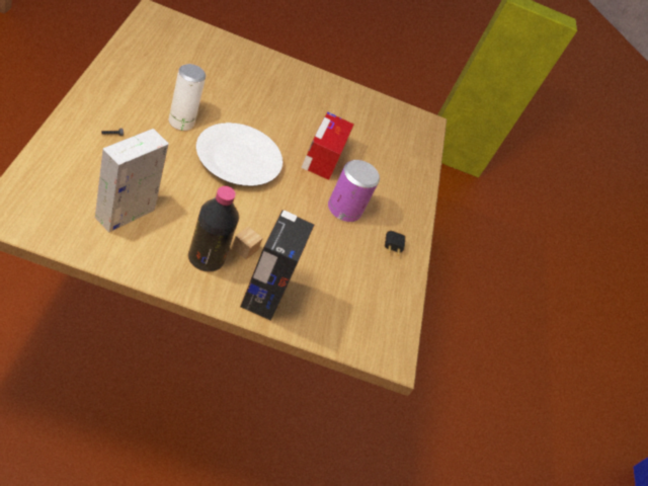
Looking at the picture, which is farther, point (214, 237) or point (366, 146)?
point (366, 146)

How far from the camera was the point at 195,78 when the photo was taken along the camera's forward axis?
1.366 metres

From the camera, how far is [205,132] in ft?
4.742

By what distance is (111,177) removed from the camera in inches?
45.19

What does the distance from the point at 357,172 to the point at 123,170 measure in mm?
456

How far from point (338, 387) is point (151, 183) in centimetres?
117.8

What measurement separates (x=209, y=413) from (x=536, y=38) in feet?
5.790

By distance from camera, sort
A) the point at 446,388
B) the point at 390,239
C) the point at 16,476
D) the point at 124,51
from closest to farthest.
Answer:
the point at 390,239 → the point at 124,51 → the point at 16,476 → the point at 446,388

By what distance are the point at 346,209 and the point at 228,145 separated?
28.4cm

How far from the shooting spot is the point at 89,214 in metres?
1.250

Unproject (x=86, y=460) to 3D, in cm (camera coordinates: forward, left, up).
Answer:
(183.1, 61.1, -55.9)

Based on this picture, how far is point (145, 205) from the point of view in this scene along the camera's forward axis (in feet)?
4.141

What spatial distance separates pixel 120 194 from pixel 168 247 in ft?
0.434

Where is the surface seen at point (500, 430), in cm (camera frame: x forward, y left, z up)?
(229.8, -57.1, -60.7)

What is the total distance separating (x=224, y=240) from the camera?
3.913ft

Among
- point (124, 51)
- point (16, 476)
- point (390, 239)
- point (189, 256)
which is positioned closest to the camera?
point (189, 256)

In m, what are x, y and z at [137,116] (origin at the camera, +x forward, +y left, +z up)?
(1.443, 0.379, 0.256)

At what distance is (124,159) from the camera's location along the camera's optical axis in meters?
1.126

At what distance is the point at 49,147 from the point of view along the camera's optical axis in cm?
131.8

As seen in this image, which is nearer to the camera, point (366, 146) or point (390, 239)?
point (390, 239)

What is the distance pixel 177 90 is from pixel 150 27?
0.344 metres

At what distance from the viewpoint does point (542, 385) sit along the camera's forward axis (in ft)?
8.125
